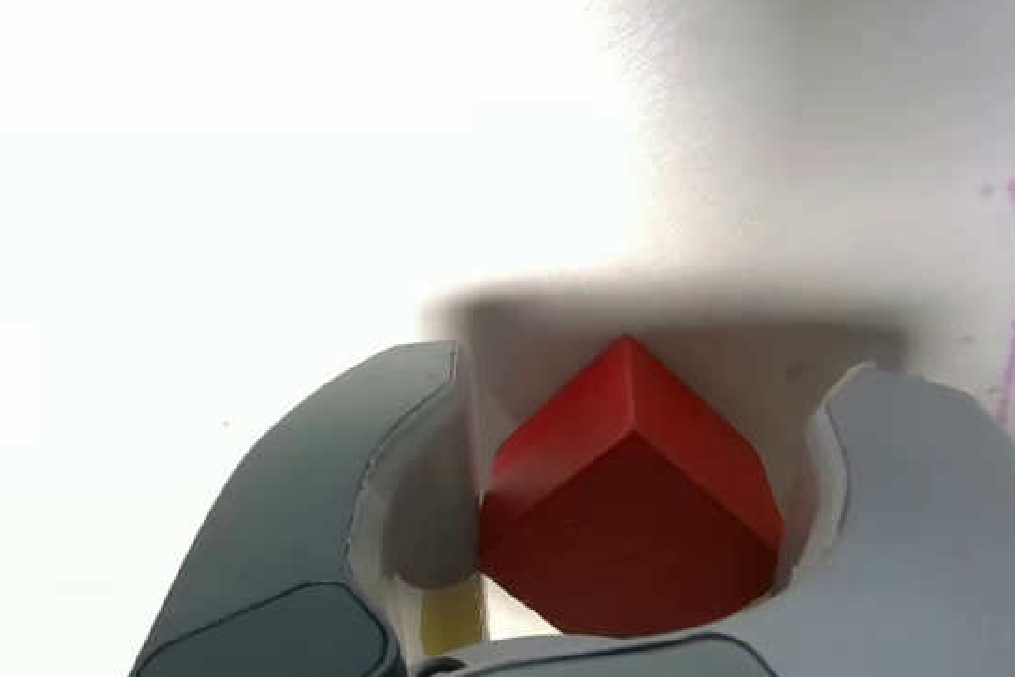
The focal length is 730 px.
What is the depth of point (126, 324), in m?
0.174
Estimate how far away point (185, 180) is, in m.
0.151
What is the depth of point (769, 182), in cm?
12.6
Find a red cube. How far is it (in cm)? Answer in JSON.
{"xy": [634, 517], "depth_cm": 11.7}
